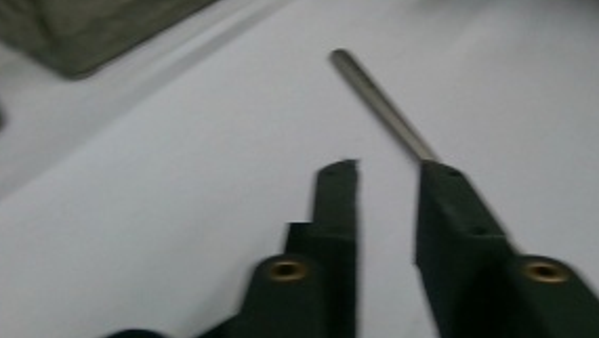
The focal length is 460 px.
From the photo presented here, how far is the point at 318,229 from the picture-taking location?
0.077 metres

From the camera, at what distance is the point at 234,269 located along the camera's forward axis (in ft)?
0.556

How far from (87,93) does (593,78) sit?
0.936ft

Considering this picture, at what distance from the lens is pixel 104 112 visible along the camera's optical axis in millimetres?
217

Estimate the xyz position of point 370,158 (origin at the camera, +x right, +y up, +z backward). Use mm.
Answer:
(33, 5, -210)

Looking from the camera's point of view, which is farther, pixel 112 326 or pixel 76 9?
pixel 76 9

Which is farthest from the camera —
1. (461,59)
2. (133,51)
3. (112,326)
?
(461,59)

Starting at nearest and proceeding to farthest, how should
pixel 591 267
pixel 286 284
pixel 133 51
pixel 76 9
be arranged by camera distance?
pixel 286 284 → pixel 591 267 → pixel 76 9 → pixel 133 51

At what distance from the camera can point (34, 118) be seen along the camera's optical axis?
0.691ft

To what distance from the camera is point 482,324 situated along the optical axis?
0.074m

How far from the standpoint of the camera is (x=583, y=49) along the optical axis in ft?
0.941

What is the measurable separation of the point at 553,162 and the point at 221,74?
17.4cm

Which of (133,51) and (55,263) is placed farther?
(133,51)

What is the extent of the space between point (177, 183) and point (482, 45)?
20.5 centimetres

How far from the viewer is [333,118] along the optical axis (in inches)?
8.87

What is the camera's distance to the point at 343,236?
7.6cm

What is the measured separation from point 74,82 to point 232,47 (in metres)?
0.080

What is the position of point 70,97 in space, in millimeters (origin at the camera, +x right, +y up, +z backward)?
(-104, 33, -221)

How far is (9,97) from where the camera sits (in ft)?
0.714

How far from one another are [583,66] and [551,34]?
35 mm

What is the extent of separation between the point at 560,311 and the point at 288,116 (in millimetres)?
177

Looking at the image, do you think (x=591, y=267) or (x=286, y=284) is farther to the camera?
(x=591, y=267)

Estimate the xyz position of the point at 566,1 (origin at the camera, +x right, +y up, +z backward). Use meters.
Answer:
(0.204, 0.129, -0.328)
